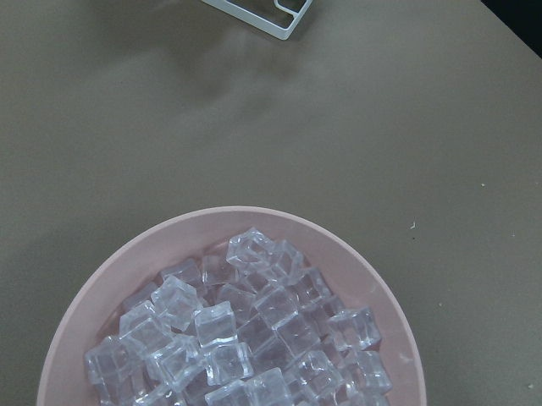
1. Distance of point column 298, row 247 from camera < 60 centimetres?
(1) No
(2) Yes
(2)
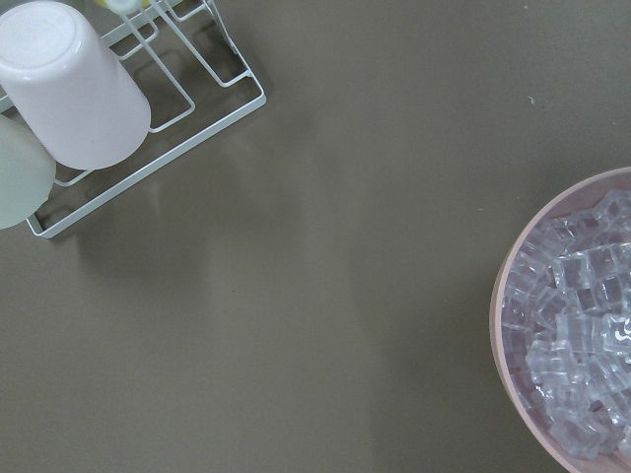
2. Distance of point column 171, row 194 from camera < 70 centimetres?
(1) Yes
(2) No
(1)
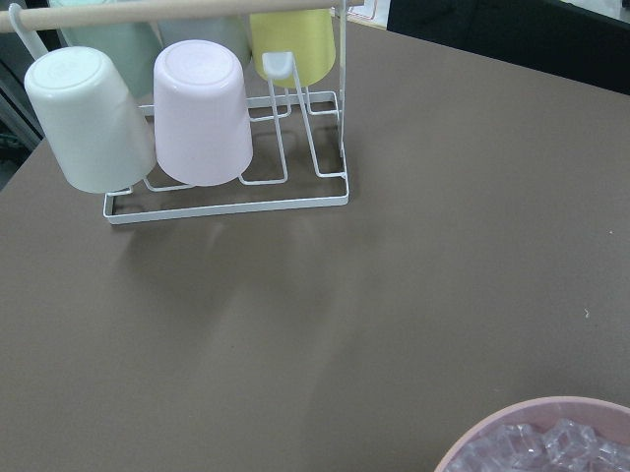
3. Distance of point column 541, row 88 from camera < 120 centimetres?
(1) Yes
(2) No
(1)
